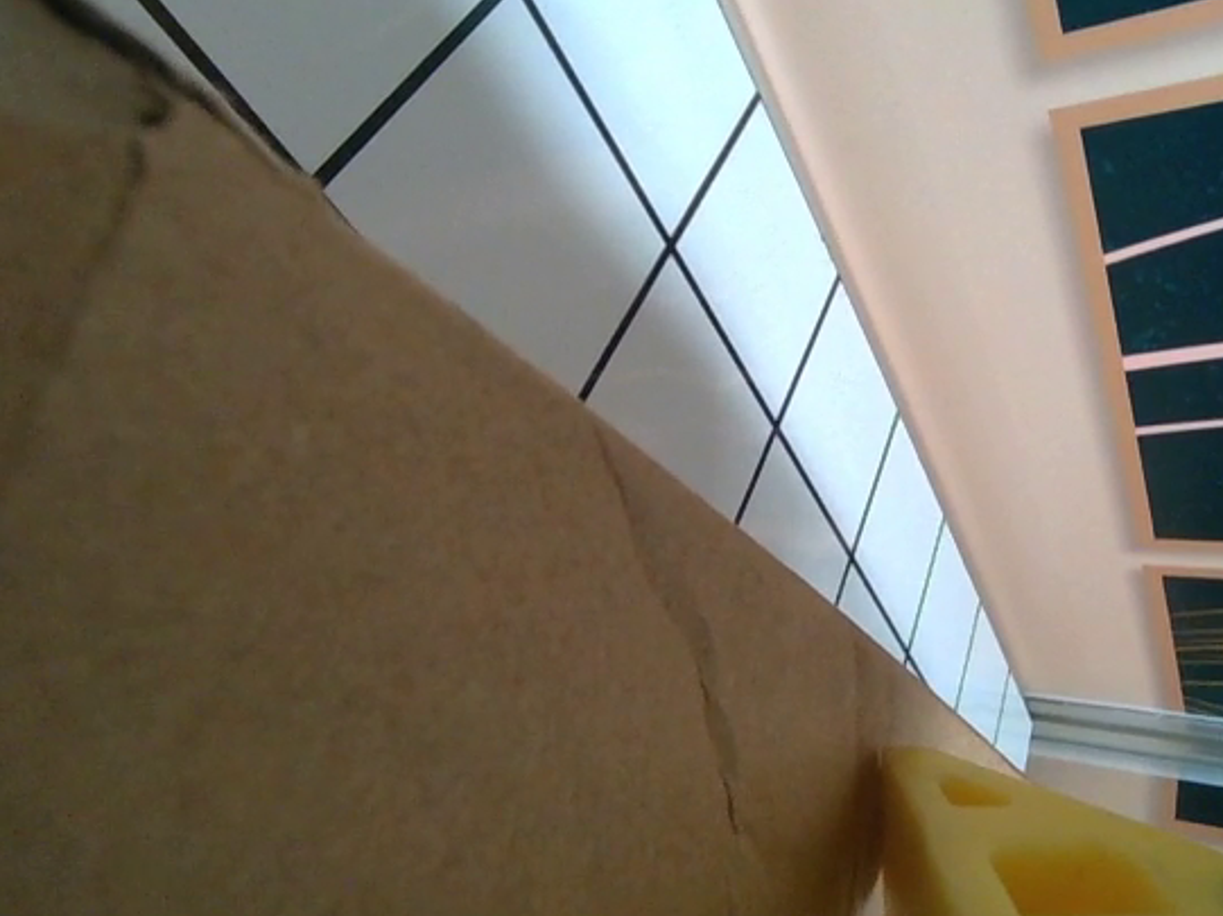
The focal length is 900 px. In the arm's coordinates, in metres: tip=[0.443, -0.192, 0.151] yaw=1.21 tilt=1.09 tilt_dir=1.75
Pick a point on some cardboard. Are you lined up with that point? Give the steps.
Cardboard: at (625, 727)
Going straight down, the gripper lands at: (727, 792)
Gap right in the picture ≈ -0.026 m
Gap up in the picture ≈ 0.014 m
Picture right, in the arm's axes = (cos(yaw), sin(yaw)) = (cos(1.21), sin(1.21)) = (0.353, 0.936)
Picture up, in the arm's axes = (-sin(yaw), cos(yaw)) = (-0.936, 0.353)
Move = gap right × picture right + gap up × picture up = -0.026 × (0.353, 0.936) + 0.014 × (-0.936, 0.353) = (-0.022, -0.019) m
New position = tip + move = (0.443, -0.192) + (-0.022, -0.019) = (0.421, -0.211) m
Distance to move = √((-0.022)² + (-0.019)²) = 0.029 m
Lined up (within 0.02 m)? 0.029 ≥ 0.02, so no
